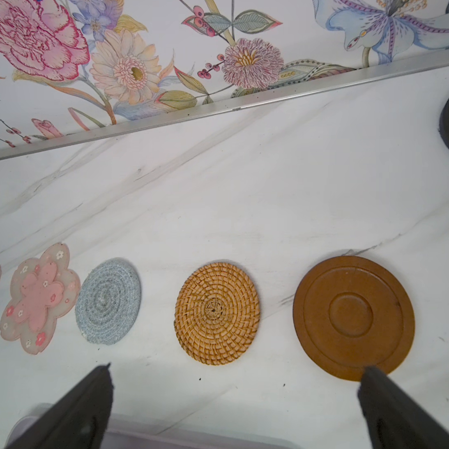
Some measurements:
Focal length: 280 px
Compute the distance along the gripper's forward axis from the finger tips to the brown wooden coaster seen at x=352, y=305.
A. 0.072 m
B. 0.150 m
B. 0.150 m
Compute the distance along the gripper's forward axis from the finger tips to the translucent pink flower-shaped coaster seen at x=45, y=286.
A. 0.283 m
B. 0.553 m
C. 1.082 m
A. 0.283 m
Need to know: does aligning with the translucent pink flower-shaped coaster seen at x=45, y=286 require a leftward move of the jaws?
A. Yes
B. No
A. Yes
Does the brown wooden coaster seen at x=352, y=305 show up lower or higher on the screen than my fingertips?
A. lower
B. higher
B. higher
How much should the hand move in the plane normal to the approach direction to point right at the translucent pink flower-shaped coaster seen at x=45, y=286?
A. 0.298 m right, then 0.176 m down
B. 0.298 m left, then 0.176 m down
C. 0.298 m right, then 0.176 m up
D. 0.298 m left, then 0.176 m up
B. 0.298 m left, then 0.176 m down
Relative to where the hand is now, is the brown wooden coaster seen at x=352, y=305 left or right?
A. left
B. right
B. right
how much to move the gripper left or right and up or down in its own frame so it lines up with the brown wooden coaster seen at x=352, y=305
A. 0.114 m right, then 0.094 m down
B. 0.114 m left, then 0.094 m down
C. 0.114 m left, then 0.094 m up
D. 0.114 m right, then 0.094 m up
A. 0.114 m right, then 0.094 m down
